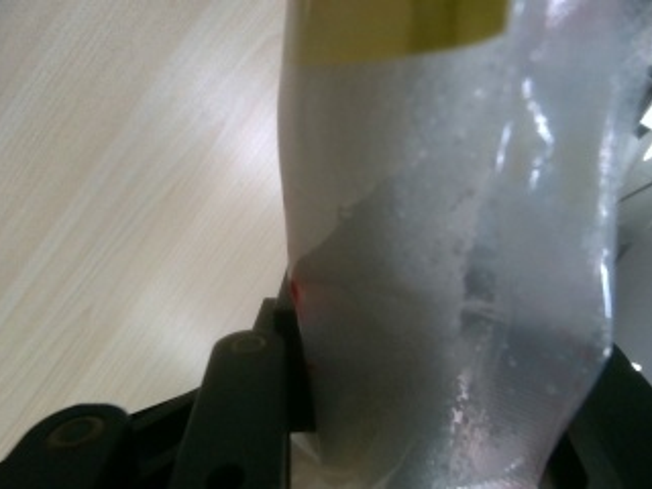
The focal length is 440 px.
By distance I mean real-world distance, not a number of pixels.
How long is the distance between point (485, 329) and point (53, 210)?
0.752 ft

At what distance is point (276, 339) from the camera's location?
0.07 metres

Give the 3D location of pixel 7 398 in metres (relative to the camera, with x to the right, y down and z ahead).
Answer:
(-0.192, 0.093, 0.275)

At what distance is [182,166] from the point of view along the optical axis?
287 mm

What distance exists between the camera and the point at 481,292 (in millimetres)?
66

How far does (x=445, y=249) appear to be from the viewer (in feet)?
0.22

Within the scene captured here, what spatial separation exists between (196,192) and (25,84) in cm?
13.9

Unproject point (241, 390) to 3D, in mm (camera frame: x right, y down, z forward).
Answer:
(-12, 20, 62)

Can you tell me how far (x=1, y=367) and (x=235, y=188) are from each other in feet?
0.58

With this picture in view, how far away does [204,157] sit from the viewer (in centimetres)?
29.7

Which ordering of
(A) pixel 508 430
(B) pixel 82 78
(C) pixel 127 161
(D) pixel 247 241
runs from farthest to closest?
(D) pixel 247 241
(C) pixel 127 161
(B) pixel 82 78
(A) pixel 508 430

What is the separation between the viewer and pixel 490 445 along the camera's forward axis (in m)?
0.06

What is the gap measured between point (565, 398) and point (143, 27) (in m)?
0.22

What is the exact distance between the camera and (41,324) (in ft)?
0.89

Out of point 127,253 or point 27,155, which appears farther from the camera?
point 127,253

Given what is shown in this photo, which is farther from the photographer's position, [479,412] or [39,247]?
[39,247]

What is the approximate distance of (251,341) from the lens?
73 mm

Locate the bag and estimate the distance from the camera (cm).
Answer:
[447,253], 6.7 cm
